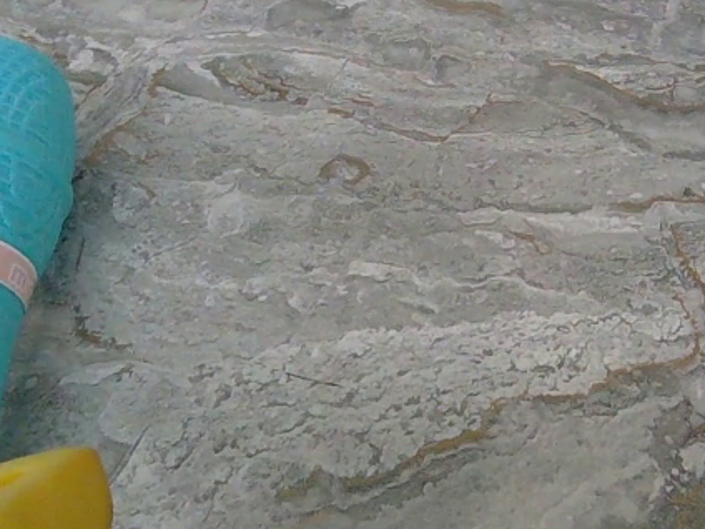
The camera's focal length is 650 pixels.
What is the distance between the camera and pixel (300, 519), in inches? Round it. Approx. 6 inches.
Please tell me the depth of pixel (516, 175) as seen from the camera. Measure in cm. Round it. Approx. 19 centimetres.
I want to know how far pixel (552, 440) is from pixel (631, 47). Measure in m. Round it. Approx. 0.15 metres.
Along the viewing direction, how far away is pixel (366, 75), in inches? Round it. Approx. 9 inches.
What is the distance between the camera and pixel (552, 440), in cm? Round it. Approx. 15 centimetres.
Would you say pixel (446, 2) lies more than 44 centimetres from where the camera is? No.
